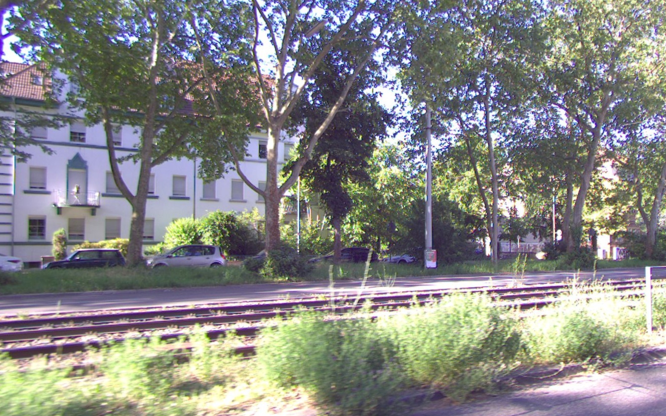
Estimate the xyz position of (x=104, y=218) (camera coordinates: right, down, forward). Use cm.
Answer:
(-1632, 73, 3718)

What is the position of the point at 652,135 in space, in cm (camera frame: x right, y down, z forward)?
(2967, -646, 4418)

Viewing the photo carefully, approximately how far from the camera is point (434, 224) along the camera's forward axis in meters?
27.1

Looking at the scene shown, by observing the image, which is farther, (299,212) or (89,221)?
(299,212)

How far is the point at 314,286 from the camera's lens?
15.5 meters

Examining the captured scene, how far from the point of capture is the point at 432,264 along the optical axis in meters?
24.0

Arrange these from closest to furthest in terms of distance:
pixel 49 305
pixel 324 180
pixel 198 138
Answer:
pixel 49 305 < pixel 324 180 < pixel 198 138

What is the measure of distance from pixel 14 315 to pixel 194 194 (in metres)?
30.9

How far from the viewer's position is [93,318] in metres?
9.95

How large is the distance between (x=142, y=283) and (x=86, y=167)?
22.3m

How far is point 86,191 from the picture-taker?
36.6 meters

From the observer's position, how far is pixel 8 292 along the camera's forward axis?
16.0 metres

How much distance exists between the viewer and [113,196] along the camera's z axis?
37349 millimetres

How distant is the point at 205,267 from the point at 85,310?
462 inches

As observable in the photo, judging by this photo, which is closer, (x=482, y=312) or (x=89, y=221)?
(x=482, y=312)

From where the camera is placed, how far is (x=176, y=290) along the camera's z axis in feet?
49.9

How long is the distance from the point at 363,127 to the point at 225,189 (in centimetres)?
1716

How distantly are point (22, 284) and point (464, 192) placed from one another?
155ft

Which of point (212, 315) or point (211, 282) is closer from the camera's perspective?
point (212, 315)

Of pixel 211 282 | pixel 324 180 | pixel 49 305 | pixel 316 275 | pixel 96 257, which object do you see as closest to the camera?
pixel 49 305

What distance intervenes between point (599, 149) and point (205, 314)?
3553 centimetres

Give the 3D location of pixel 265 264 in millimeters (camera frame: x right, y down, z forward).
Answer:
(-2705, 2206, 20195)

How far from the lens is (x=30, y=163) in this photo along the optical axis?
1391 inches
